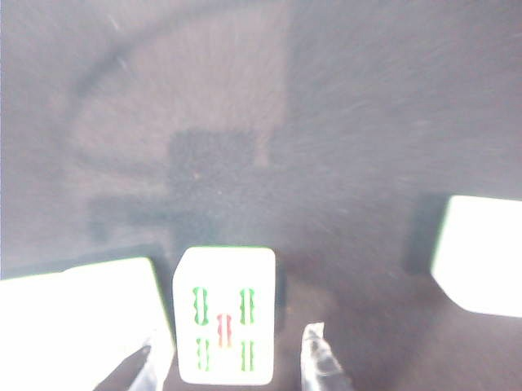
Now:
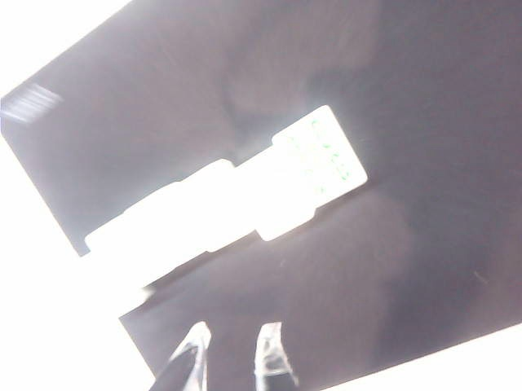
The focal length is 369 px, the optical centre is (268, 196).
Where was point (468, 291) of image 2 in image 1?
out of view
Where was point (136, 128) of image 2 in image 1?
[18, 164]
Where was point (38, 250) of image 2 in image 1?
out of view
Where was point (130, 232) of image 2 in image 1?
out of view
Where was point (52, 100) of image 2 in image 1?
out of view
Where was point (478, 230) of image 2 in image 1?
out of view
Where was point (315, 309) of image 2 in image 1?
out of view
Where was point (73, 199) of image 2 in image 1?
out of view
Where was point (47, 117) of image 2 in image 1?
out of view
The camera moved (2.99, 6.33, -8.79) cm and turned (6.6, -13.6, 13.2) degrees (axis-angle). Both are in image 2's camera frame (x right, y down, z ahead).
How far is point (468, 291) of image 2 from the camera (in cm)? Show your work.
Match in image 1: out of view, so can't triangulate
Estimated depth ≈ 22.2 cm
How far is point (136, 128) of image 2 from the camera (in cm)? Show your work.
Match in image 1: (18, 164)
Lens distortion: small
Corrected for the turn = (18, 164) rotated by (-6.6, 13.6, -13.2) degrees = (133, 250)
Disparity in y = 250 - 128 = 122 px
Pixels from centre = 250 - 196 = 54 px
Depth = (focal length × move down - pixels from centre × move ahead) / disparity = (369 × 6.33 - 54 × (-8.79)) / 122 = (2335.77 - (-474.66)) / 122 = 2810.43 / 122 = 23.0 cm
